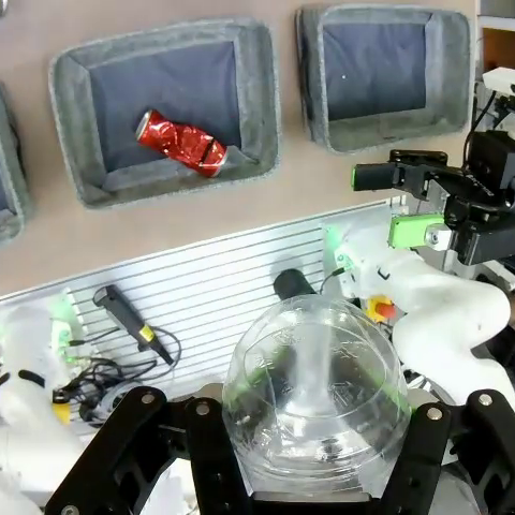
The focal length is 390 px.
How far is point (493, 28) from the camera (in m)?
1.064
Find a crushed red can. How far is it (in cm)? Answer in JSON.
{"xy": [189, 145], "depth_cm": 48.8}
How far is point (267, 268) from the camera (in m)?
0.827
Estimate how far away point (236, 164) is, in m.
0.551
